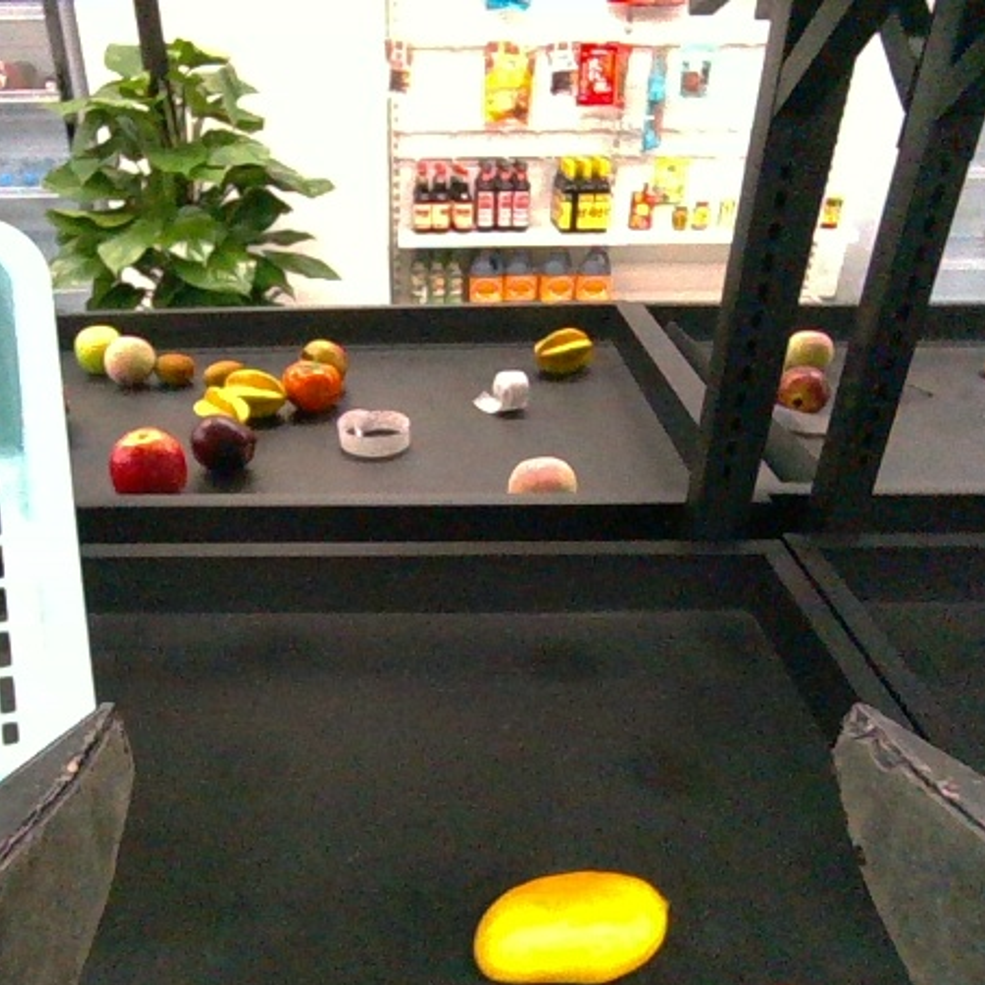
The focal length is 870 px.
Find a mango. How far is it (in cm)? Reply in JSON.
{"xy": [572, 929], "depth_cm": 52.5}
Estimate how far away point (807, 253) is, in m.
0.716
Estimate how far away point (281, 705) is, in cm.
75.6
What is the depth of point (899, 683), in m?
0.664
